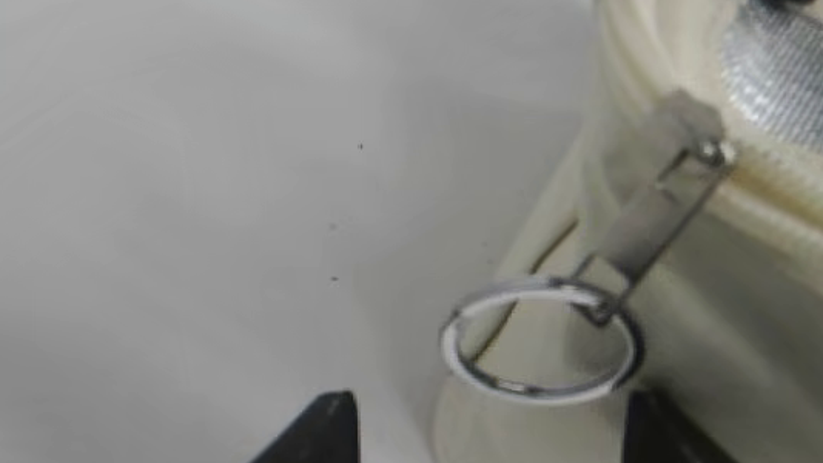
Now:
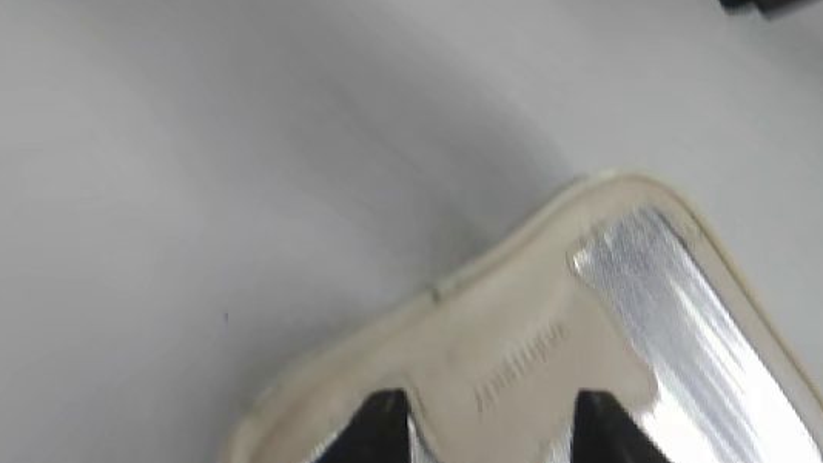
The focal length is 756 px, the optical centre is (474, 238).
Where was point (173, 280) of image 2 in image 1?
[310, 126]
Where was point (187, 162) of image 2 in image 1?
[276, 3]
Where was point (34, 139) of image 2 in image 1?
[88, 0]
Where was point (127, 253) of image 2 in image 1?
[245, 106]
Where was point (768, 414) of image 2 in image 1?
out of view
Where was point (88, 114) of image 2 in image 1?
out of view
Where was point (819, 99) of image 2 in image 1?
out of view
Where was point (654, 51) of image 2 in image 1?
out of view
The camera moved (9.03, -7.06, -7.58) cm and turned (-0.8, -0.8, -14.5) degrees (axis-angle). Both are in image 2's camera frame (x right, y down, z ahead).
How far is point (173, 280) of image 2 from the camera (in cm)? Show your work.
In image 1: (310, 126)
Lens distortion: small
Without the rotation = (310, 126) rotated by (0.8, 0.8, 14.5) degrees = (355, 79)
Shift in y = 79 − 280 = -201 px
Pixels from centre = 79 − 238 = -159 px
Depth = (focal length × move down − pixels from centre × move ahead) ÷ shift = (756 × (-7.06) − (-159) × (-7.58)) ÷ (-201) = (-5337.36 − 1205.22) ÷ (-201) = -6542.58 ÷ (-201) = 32.6 cm
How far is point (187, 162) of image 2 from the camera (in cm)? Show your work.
In image 1: (276, 3)
Lens distortion: small
Without the rotation = (276, 3) rotated by (0.8, 0.8, 14.5) degrees = (353, -49)
Shift in y = -49 − 162 = -211 px
Pixels from centre = -49 − 238 = -287 px
Depth = (focal length × move down − pixels from centre × move ahead) ÷ shift = (756 × (-7.06) − (-287) × (-7.58)) ÷ (-211) = (-5337.36 − 2175.46) ÷ (-211) = -7512.82 ÷ (-211) = 35.6 cm
